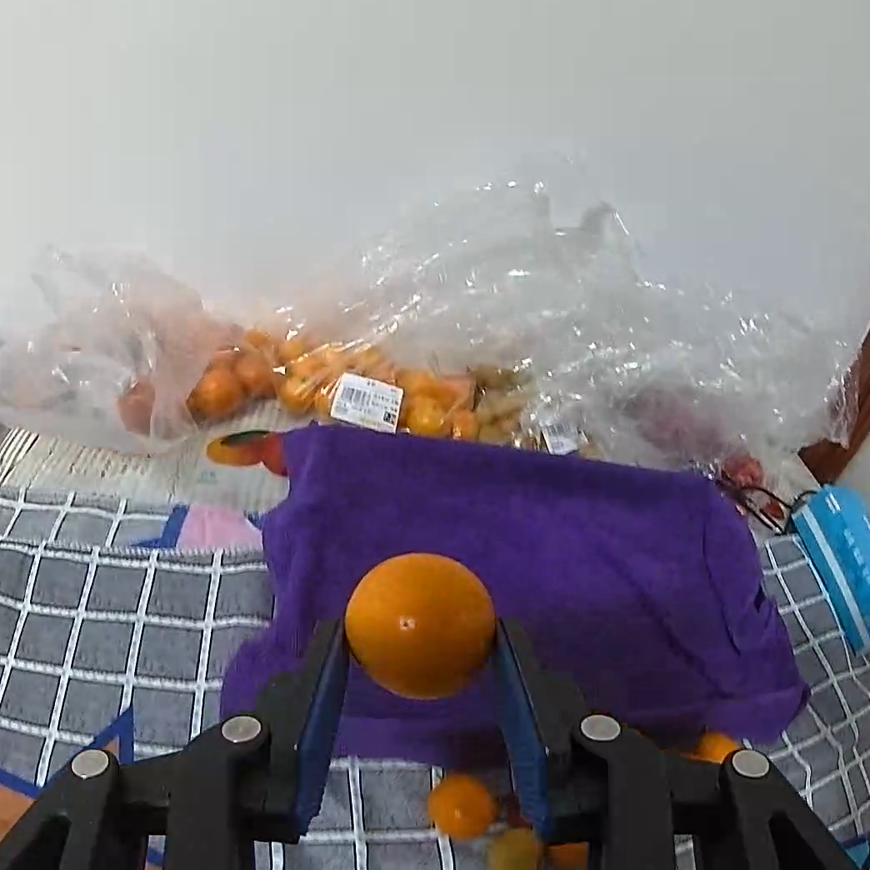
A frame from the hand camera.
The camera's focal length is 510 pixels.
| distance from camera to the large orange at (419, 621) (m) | 0.106 |
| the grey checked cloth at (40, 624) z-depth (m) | 0.241 |
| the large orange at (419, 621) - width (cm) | 3.3 |
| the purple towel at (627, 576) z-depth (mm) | 346 |
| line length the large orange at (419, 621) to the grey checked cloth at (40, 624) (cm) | 26.8 |
